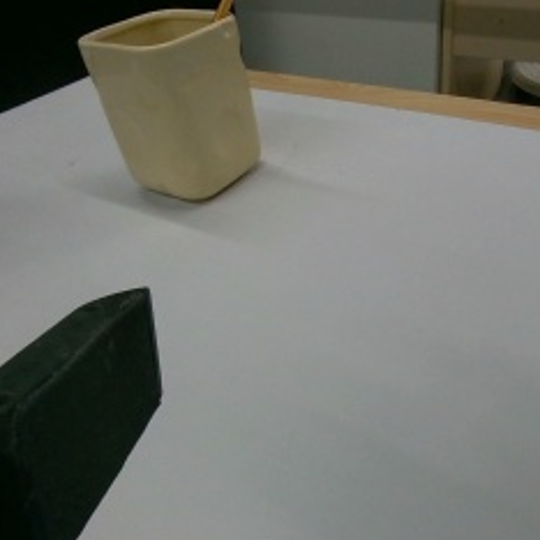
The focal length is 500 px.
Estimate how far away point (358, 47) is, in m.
1.52
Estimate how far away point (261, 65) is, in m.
1.69
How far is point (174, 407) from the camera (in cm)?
22.5
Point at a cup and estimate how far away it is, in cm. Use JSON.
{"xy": [165, 63], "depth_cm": 29.3}
